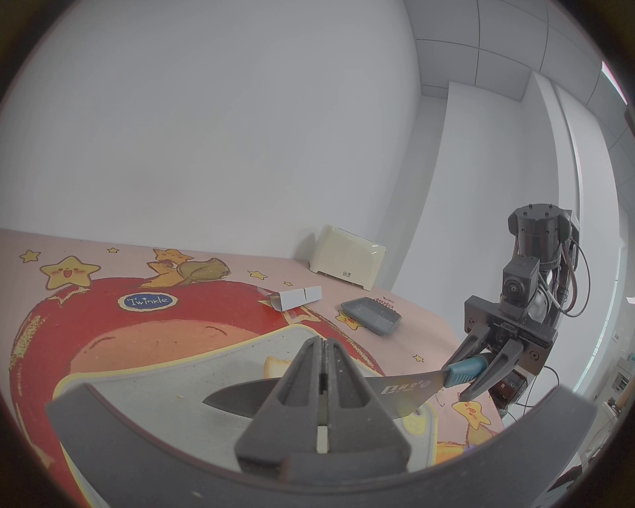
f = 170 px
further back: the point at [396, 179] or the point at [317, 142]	point at [396, 179]
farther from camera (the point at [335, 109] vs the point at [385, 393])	point at [335, 109]
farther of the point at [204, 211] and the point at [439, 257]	point at [439, 257]
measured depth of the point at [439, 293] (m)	1.173
